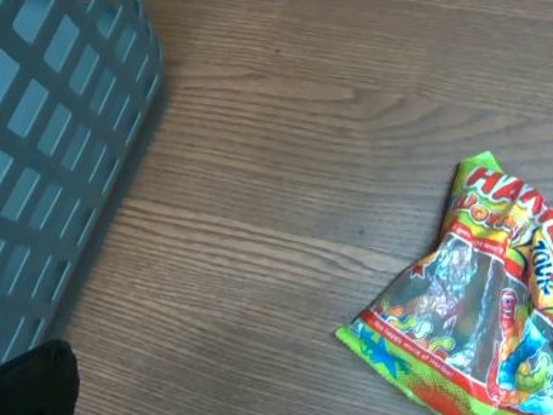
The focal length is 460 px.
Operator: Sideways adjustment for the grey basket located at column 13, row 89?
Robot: left 5.2 inches
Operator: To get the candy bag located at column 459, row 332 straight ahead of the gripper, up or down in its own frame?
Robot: down
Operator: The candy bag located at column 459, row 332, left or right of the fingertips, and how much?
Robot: right 3.3 inches
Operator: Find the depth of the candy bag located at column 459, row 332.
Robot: 10.5 inches
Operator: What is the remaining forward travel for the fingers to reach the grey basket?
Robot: 5.3 inches
